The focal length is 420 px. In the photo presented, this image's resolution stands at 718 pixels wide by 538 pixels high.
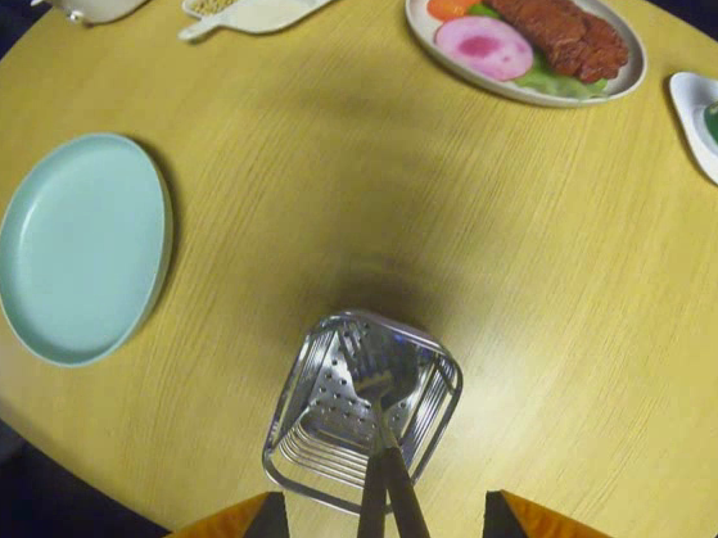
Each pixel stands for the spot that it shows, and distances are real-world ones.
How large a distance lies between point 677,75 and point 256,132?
1.201 feet

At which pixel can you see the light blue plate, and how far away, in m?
(84, 247), 0.303 m

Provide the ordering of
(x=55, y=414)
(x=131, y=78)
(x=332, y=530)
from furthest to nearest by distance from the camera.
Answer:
(x=131, y=78)
(x=55, y=414)
(x=332, y=530)

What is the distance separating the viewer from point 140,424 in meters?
0.280

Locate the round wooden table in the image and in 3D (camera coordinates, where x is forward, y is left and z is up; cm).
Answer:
[534,286], at (26.1, -11.5, -1.0)

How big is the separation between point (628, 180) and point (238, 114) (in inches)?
11.81

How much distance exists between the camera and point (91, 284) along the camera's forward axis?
0.982ft

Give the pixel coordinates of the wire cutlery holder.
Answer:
[356, 412]

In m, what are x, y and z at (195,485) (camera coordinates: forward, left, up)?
(0.267, 0.132, -0.184)

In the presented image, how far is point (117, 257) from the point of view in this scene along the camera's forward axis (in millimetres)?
297

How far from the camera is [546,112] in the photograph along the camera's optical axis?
27.8 cm

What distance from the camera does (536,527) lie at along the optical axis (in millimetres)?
95

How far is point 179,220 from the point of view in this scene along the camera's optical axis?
0.983 feet

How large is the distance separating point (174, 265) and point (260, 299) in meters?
0.078

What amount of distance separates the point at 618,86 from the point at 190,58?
14.16 inches

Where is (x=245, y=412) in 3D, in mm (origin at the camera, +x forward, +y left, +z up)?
(271, 81, -112)

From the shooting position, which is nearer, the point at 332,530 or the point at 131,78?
the point at 332,530

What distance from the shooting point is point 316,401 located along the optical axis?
246 millimetres

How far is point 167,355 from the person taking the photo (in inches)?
11.23
